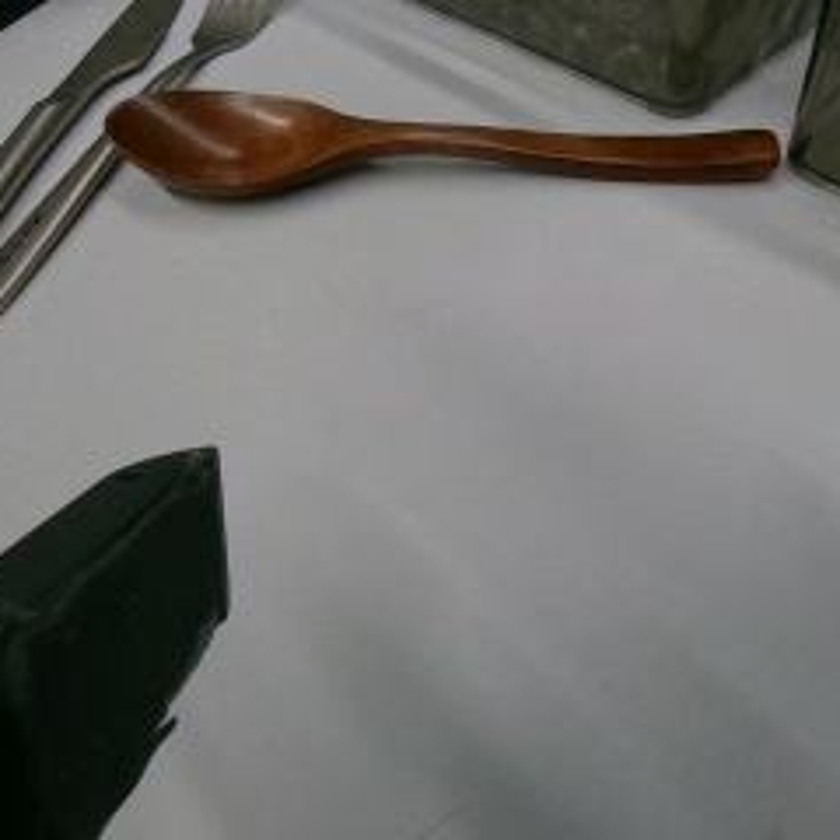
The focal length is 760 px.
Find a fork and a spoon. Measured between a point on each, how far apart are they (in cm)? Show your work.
Fork: pixel (5, 260), depth ≈ 20.2 cm
Spoon: pixel (222, 145), depth ≈ 20.5 cm
Difference in the image plane ≈ 6.5 cm
Depth difference = 20.5 - 20.2 = 0.3 cm
Distance = √(difference in the image plane² + depth difference²) = √(6.5² + 0.3²) = 6.5 cm
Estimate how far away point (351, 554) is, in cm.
14.5
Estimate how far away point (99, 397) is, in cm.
17.3
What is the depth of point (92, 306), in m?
0.191
